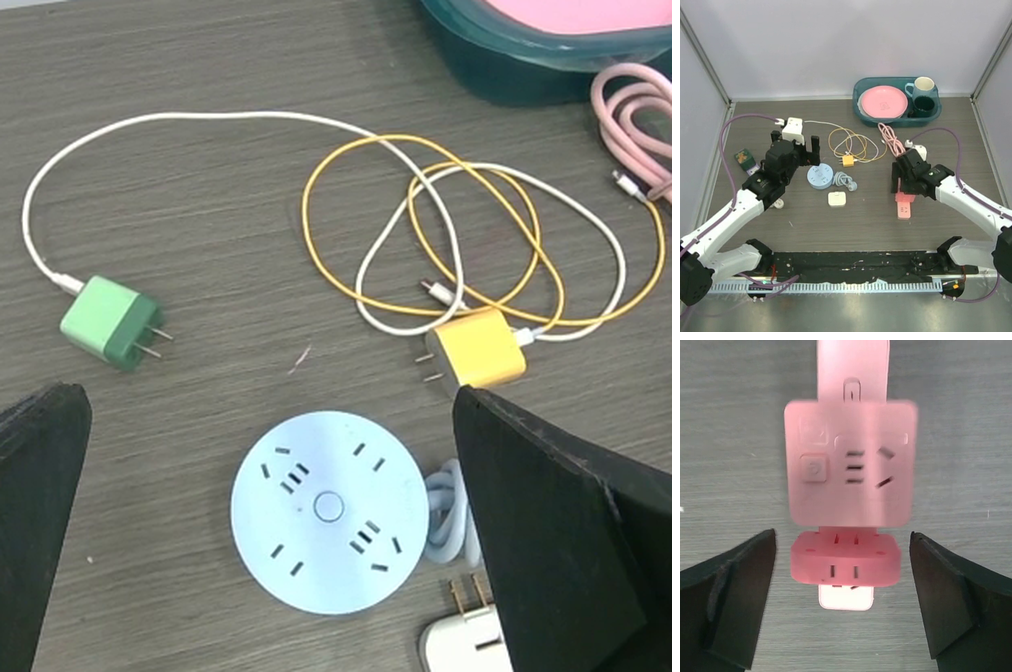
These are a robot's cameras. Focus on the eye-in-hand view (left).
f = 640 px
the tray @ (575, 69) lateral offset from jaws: right by 196mm
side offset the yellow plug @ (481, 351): right by 116mm
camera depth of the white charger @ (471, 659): 308mm
